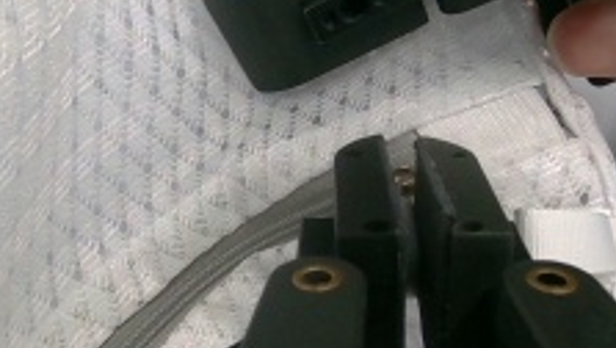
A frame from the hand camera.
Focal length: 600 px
Give the depth of pixel 435,34 relative to the camera. (in metres) Just the number. -> 0.143
depth from camera for pixel 263,169
(in metres) Just the number. -> 0.139
the depth at pixel 299,64? (in metres) Just the number. -> 0.124
distance camera pixel 401,92
(in metres) Just the number. -> 0.144
Estimate how far from the lens pixel 81,17 is. (in metres) Just the number. -> 0.134
Give me the depth of pixel 191,53. (in metres) Just the number. -> 0.137
How far from the camera would you say pixel 324,291 is? (in metres) Just the number. -> 0.074
